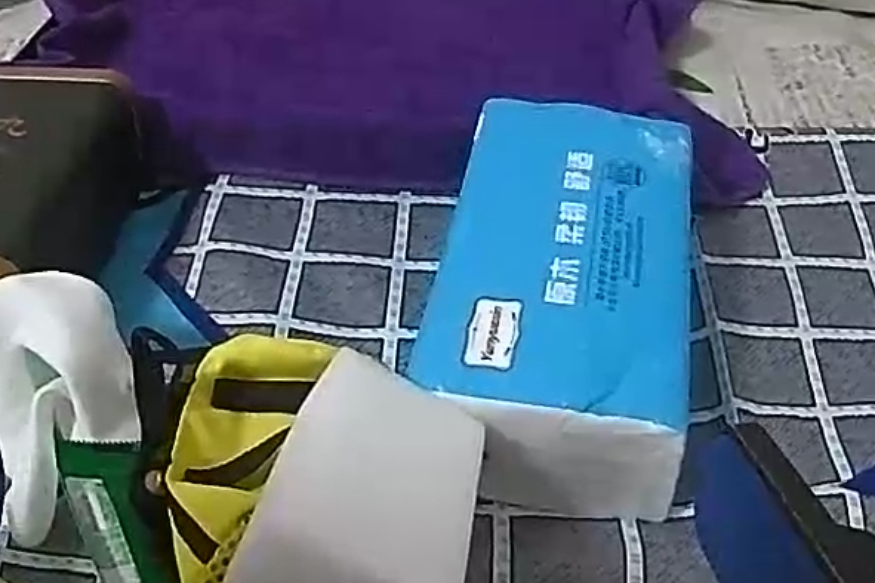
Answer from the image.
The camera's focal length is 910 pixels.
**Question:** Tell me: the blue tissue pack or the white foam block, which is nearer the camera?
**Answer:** white foam block

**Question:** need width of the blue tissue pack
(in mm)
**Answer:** 84

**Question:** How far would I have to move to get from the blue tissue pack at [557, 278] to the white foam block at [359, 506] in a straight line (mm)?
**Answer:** 108

